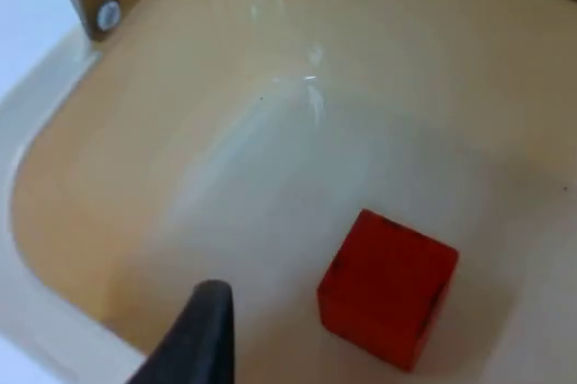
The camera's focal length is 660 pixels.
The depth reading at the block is 29.1 cm.
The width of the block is 4.9 cm.
